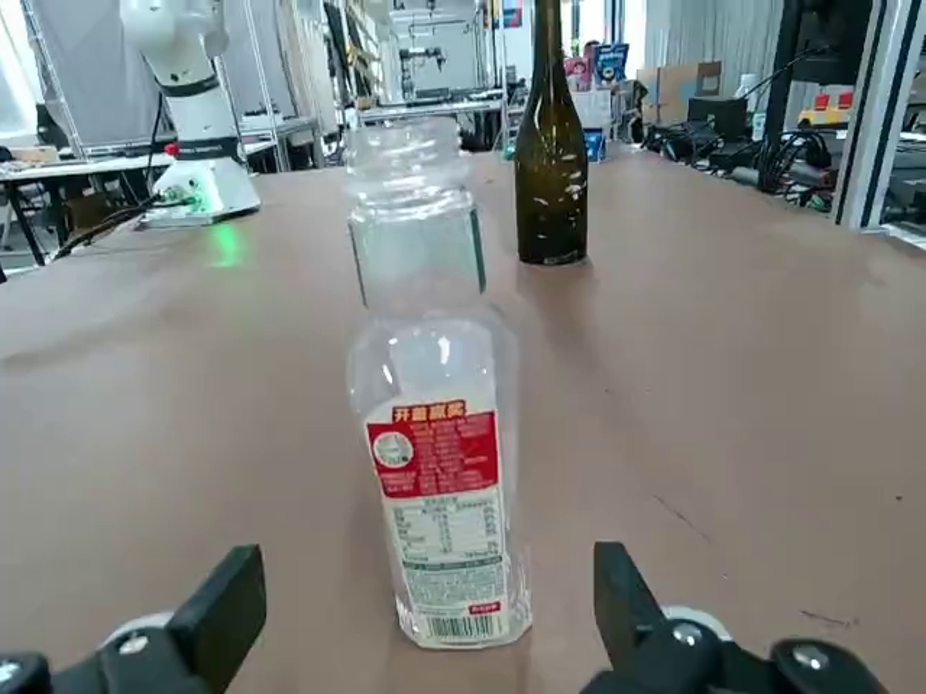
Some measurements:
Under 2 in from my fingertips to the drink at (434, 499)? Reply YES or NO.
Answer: YES
